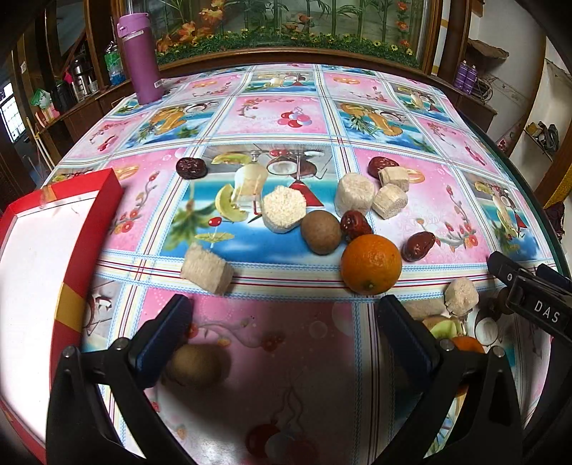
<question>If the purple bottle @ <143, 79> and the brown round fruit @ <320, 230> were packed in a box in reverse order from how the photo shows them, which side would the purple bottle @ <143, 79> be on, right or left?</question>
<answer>right</answer>
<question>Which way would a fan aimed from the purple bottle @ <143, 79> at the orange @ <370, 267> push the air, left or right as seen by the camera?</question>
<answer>right</answer>
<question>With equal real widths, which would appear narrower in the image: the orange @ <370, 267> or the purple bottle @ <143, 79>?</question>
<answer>the purple bottle</answer>
